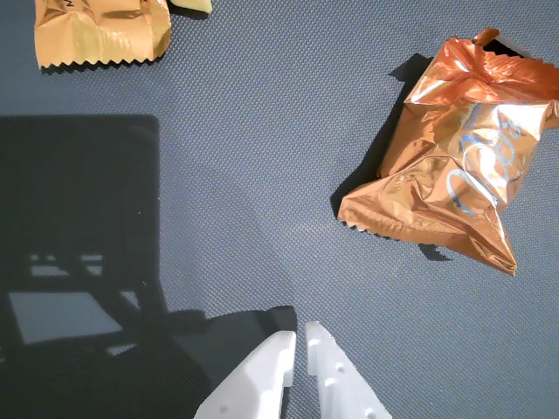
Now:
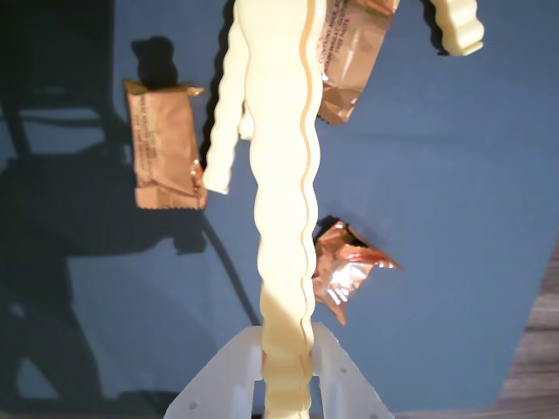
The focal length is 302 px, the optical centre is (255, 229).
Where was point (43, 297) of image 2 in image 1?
out of view
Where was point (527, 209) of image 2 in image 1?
out of view
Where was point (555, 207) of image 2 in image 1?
out of view
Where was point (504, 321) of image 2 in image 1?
out of view
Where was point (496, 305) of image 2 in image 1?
out of view
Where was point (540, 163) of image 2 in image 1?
out of view
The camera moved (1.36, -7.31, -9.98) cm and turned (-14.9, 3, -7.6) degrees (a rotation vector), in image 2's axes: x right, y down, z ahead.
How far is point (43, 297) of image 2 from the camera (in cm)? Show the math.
Same point in image 1: out of view, so can't triangulate
Estimated depth ≈ 19.3 cm
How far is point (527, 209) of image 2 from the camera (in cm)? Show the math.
Same point in image 1: out of view, so can't triangulate
Estimated depth ≈ 16.8 cm
